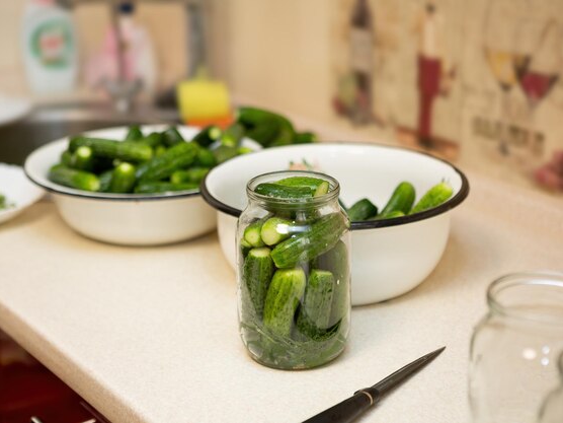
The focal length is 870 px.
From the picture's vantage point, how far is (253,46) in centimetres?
206

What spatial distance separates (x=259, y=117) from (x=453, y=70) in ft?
1.14

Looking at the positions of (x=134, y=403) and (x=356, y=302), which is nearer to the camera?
(x=134, y=403)

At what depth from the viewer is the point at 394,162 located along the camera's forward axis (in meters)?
1.25

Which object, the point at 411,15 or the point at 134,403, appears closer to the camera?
the point at 134,403

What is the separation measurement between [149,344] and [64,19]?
4.54ft

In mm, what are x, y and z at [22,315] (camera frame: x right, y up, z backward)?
(-324, -131, -1087)

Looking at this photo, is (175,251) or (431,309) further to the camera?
(175,251)

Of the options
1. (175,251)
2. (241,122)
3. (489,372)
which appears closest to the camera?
(489,372)

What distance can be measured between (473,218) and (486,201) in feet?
0.16

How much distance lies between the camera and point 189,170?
130 centimetres

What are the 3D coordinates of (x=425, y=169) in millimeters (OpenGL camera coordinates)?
(200, 58, -1204)

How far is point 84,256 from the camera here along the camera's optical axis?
1.27 metres

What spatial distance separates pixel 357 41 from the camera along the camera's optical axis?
1.71m

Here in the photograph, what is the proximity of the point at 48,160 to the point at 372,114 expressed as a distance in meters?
0.65

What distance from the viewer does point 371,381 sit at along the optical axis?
3.01 ft

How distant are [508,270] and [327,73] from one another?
77cm

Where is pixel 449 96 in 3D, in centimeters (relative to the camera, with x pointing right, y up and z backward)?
(29, 20, -153)

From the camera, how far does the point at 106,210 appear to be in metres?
1.24

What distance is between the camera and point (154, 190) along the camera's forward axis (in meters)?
1.26

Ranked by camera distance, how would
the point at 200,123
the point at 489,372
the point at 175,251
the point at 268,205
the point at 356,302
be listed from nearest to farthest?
the point at 489,372 < the point at 268,205 < the point at 356,302 < the point at 175,251 < the point at 200,123

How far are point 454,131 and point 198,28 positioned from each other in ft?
2.71

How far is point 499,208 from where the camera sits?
138 centimetres
